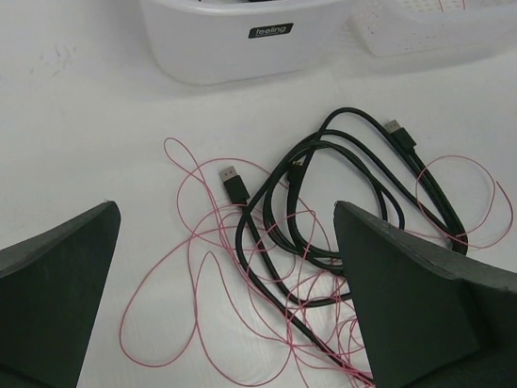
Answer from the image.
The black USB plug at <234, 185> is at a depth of 15 inches.
